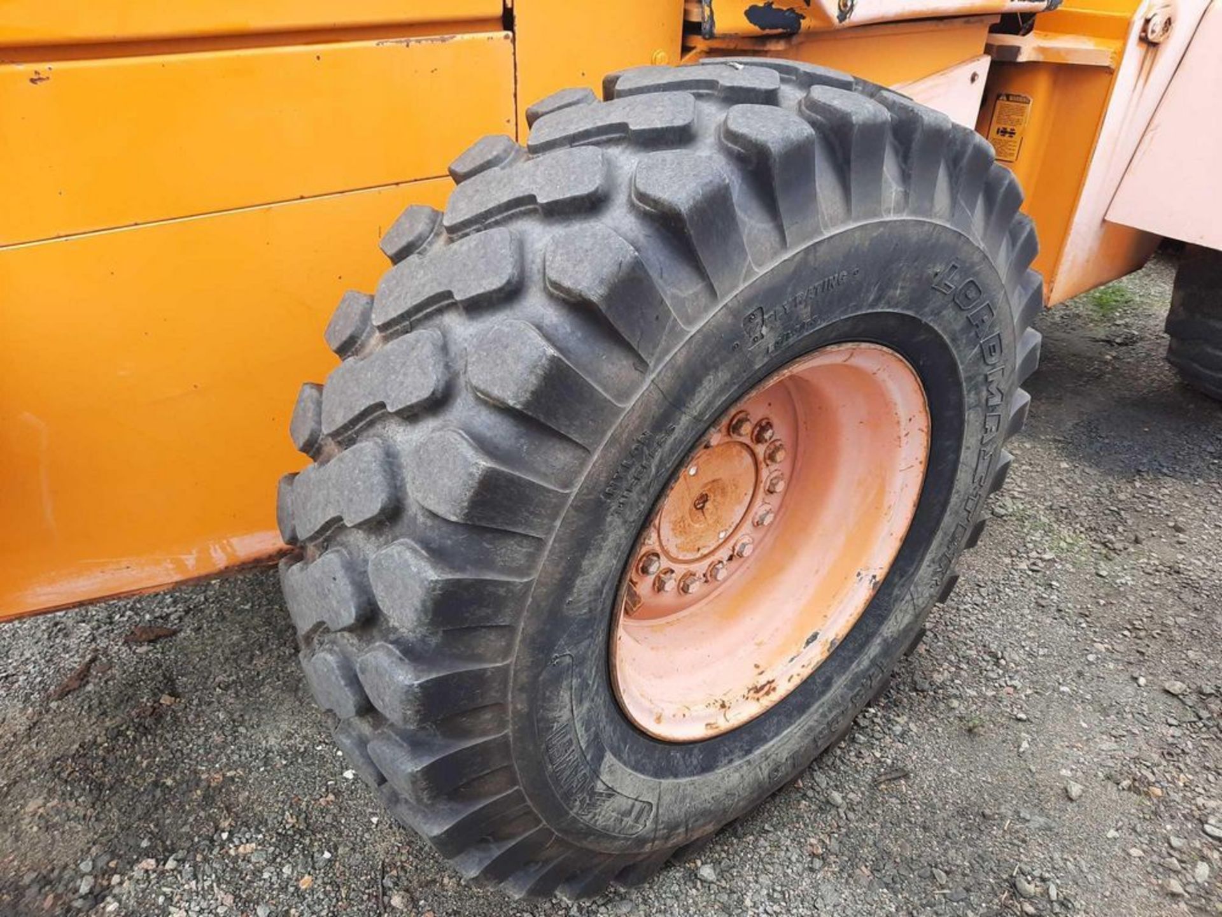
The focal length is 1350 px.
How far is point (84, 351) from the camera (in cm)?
216.9
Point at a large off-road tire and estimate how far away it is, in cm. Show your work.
Pixel: (596, 427)
Edge pixels: (382, 800), (871, 85)
Span in the image = √((871 - 382)² + (800 - 85)²) = 866 px
Real span ≈ 130.3 cm
Depth = focal length · real span / span in the image = 1350 · 130.3 / 866 = 203.1 cm
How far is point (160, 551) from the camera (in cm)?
238.5
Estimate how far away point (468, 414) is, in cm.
190.3
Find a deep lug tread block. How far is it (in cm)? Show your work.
Pixel: (618, 122)
Edge pixels: (531, 132), (694, 113)
Span in the image = √((694 - 531)² + (132 - 113)²) = 164 px
Real span ≈ 24.9 cm
Depth = focal length · real span / span in the image = 1350 · 24.9 / 164 = 205.0 cm
